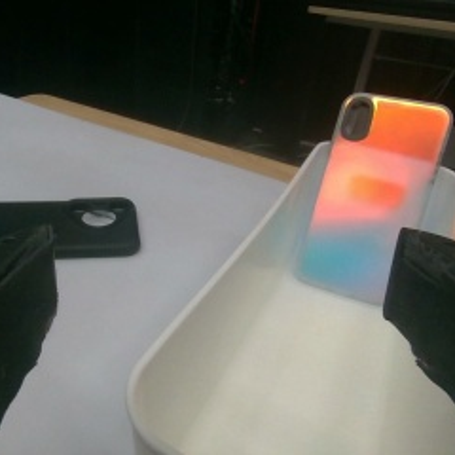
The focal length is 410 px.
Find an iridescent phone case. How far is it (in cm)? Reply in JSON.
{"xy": [376, 194], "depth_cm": 29.7}
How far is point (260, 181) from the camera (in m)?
0.466
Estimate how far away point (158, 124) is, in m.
1.666
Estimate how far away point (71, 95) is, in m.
1.656
